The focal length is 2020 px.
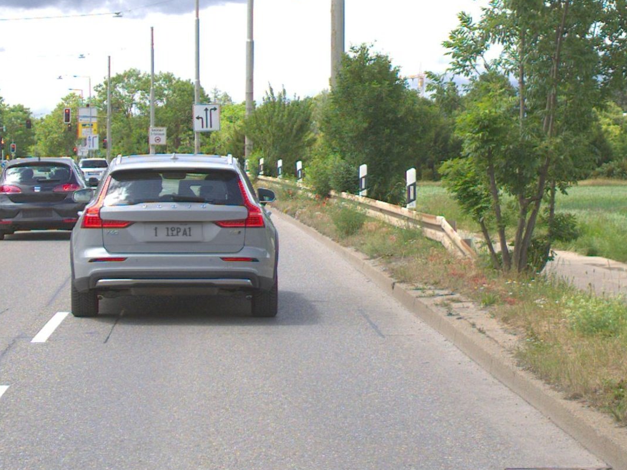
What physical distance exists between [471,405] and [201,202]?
6.40m

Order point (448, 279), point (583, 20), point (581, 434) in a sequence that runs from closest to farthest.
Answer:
point (581, 434) < point (583, 20) < point (448, 279)

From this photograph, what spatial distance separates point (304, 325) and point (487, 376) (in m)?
4.02

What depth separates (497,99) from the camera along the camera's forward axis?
21.0 metres

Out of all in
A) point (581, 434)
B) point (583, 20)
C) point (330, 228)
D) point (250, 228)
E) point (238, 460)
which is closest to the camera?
point (238, 460)

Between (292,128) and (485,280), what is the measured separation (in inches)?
1885

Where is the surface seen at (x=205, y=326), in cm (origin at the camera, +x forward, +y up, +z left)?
(1766, -80, 94)

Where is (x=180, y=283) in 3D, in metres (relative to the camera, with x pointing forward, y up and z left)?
(16.67, -0.40, 1.10)

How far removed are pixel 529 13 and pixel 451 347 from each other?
12.5 ft

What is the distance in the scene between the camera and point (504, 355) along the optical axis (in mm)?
14333

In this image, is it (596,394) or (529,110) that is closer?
(596,394)

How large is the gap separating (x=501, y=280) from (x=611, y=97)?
6.82ft

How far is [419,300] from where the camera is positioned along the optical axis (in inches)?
790

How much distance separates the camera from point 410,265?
23.8 m

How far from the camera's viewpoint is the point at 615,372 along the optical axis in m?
12.2

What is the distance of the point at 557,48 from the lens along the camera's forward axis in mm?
18850

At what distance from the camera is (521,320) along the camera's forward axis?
53.2ft

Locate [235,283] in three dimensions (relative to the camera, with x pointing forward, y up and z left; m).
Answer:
(16.77, -0.40, 0.65)

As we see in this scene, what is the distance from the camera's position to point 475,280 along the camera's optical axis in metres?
20.3

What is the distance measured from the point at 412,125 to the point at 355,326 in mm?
21490

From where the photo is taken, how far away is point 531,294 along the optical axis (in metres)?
18.4

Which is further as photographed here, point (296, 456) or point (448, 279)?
point (448, 279)

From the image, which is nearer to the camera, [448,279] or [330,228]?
[448,279]
